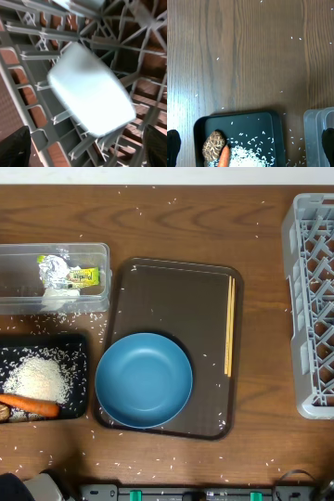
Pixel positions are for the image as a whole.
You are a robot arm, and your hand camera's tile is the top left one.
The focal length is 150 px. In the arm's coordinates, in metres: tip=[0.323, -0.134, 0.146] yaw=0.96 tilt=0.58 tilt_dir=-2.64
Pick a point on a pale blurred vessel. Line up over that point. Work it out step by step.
Pale blurred vessel: pixel (90, 94)
Spot straight below the gripper: (119, 110)
Offset right in the picture ≈ -0.024 m
Offset up in the picture ≈ 0.014 m
Picture right, in the arm's axes = (cos(yaw), sin(yaw)) = (cos(0.96), sin(0.96)) = (0.574, 0.819)
Picture up, in the arm's axes = (-sin(yaw), cos(yaw)) = (-0.819, 0.574)
Move = offset right × picture right + offset up × picture up = -0.024 × (0.574, 0.819) + 0.014 × (-0.819, 0.574) = (-0.025, -0.012) m
Goal = tip + move = (0.323, -0.134) + (-0.025, -0.012) = (0.298, -0.146) m
Distance to move = √((-0.025)² + (-0.012)²) = 0.028 m
Lined up before the move (within 0.02 m)? 0.028 ≥ 0.02, so no
